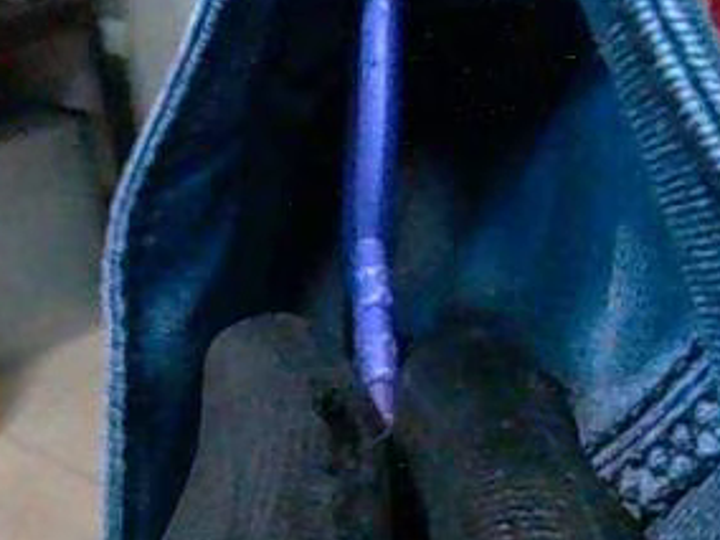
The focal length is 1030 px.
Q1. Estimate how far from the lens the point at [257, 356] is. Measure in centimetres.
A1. 8.5cm.

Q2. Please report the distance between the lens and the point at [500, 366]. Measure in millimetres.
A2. 80mm.

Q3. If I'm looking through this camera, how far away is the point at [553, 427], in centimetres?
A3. 7.3cm.

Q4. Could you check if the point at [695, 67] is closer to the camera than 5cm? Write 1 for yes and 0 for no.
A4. 0

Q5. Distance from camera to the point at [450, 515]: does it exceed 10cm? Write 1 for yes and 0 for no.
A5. 0

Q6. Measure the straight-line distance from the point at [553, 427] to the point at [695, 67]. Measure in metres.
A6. 0.030m.

